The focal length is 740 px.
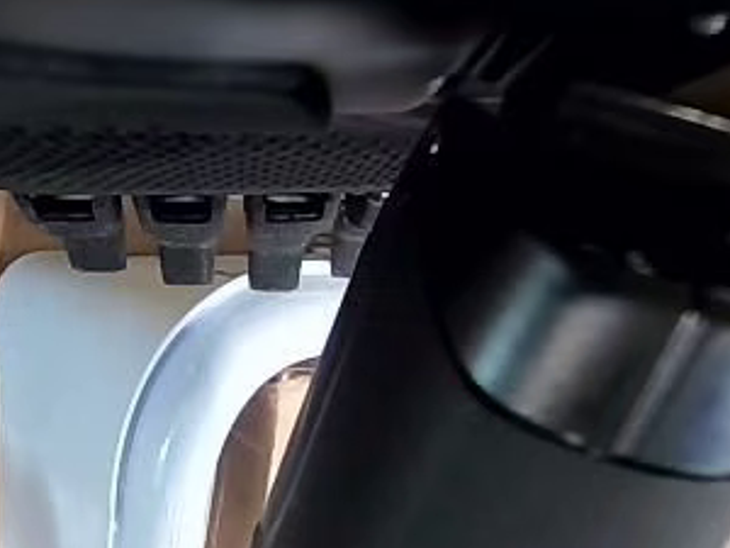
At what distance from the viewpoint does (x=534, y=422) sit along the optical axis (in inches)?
2.09

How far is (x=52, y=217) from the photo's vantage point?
130 mm

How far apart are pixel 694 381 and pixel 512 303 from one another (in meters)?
0.013

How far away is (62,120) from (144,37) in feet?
0.048

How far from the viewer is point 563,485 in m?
0.055

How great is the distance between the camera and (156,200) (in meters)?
0.133

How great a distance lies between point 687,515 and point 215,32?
48 mm

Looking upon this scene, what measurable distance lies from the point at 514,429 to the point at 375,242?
19 millimetres

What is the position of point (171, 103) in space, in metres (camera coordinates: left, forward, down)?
(0.015, 0.056, -0.013)

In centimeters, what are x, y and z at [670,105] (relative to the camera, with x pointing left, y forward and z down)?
(-2.0, 5.6, -1.1)

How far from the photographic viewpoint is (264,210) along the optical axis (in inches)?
5.16

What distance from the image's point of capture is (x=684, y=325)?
5.1 cm

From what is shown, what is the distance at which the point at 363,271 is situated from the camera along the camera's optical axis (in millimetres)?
63

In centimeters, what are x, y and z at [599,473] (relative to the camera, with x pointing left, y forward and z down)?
(-1.6, 5.4, 1.4)

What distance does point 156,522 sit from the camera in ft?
0.714

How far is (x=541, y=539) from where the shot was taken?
57 mm

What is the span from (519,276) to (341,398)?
0.018 meters

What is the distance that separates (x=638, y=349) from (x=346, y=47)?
28mm
